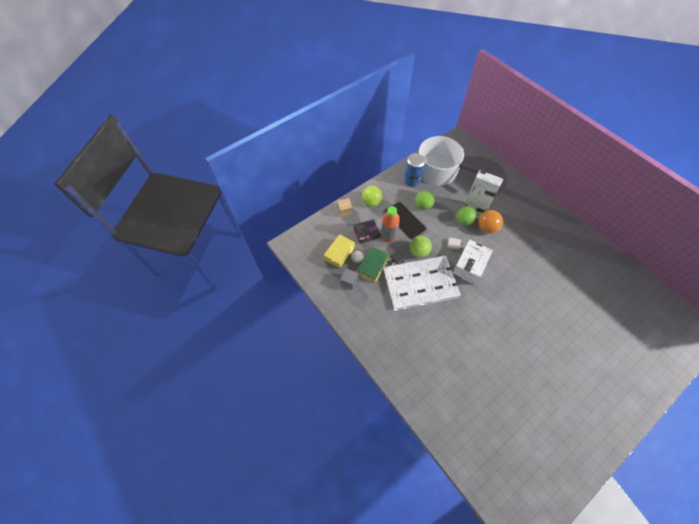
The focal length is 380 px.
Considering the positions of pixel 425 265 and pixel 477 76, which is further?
pixel 477 76

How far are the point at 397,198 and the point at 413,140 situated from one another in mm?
1502

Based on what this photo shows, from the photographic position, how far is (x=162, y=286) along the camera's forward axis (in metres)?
2.233

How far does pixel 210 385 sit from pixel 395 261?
1.274 metres

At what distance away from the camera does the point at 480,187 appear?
1.303 m

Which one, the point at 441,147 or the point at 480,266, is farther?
the point at 441,147

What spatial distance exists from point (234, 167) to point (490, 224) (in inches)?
38.67

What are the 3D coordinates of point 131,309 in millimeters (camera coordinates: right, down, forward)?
(-1253, 274, 2163)

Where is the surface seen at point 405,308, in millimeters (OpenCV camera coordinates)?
(186, 154, 1242)

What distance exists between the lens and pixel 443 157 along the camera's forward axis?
1.551 meters

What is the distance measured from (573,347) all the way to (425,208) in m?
0.663

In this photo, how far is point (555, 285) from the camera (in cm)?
127.8

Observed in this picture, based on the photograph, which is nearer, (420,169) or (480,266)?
(480,266)

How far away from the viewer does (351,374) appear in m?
1.980

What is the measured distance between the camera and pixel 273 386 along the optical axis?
1.954m

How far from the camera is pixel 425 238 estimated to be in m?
1.292

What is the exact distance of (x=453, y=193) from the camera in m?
1.467
